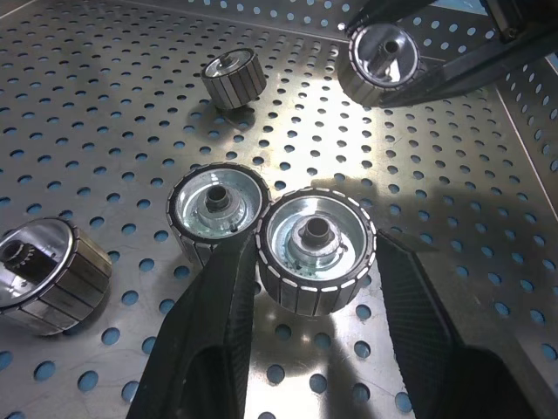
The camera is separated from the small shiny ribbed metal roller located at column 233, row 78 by 19.2 centimeters.
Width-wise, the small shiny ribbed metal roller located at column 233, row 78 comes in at 3.4 centimeters.
